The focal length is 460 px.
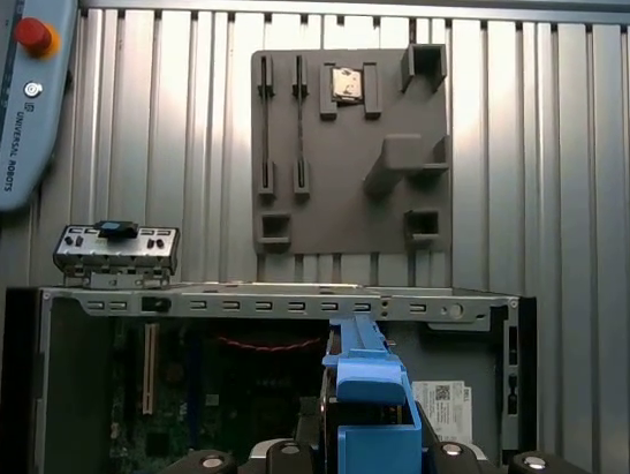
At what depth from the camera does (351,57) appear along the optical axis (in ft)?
1.602

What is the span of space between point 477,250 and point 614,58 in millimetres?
271

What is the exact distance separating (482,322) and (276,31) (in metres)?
0.378

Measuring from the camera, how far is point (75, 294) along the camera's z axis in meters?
0.306

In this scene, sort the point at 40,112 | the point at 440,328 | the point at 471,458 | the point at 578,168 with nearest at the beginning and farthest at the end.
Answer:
the point at 471,458 < the point at 440,328 < the point at 40,112 < the point at 578,168

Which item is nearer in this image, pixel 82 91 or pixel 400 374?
pixel 400 374

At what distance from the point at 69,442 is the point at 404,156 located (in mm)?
338

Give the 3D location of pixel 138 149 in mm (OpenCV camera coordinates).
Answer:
(-188, -93, 493)

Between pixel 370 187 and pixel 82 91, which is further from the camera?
pixel 82 91

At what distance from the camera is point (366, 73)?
0.480 metres

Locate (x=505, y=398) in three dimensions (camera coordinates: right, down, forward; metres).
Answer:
(0.130, 0.110, 0.304)

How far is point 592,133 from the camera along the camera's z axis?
1.622 feet

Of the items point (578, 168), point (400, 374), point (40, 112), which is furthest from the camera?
point (578, 168)

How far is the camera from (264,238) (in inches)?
17.71

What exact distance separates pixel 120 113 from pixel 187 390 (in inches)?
11.78

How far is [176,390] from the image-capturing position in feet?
1.482

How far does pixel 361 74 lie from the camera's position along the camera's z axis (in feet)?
1.588

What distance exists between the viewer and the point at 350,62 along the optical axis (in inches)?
19.14

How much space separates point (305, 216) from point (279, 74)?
0.154 m

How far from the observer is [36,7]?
466 millimetres

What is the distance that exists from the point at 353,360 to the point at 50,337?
26.2cm

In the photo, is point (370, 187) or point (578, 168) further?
point (578, 168)

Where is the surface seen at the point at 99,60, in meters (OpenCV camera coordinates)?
(-0.233, -0.191, 0.499)
